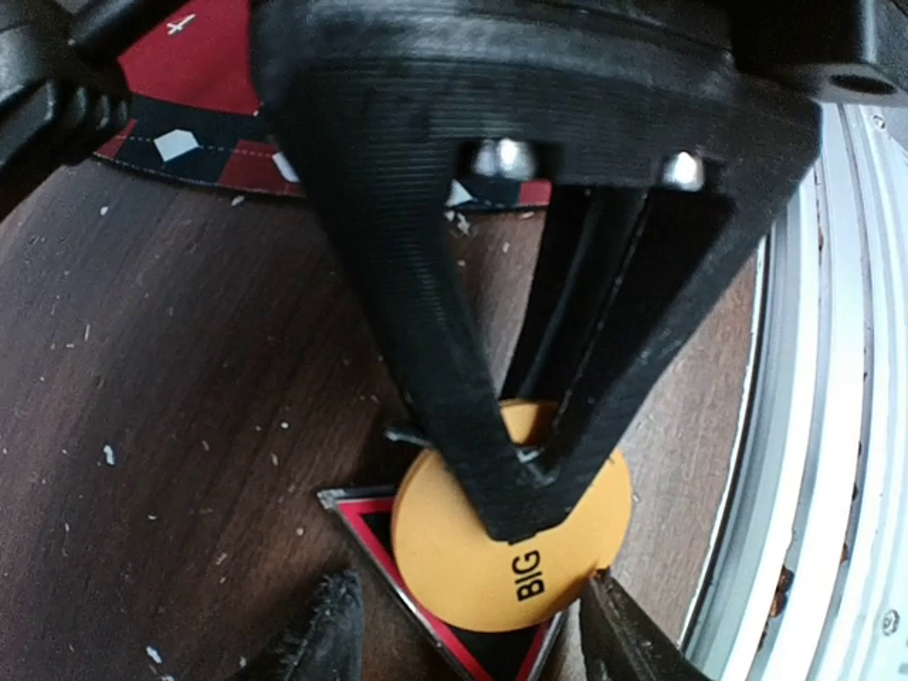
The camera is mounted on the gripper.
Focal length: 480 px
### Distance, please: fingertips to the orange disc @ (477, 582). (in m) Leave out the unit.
0.014

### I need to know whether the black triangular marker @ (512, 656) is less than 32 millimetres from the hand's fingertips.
yes

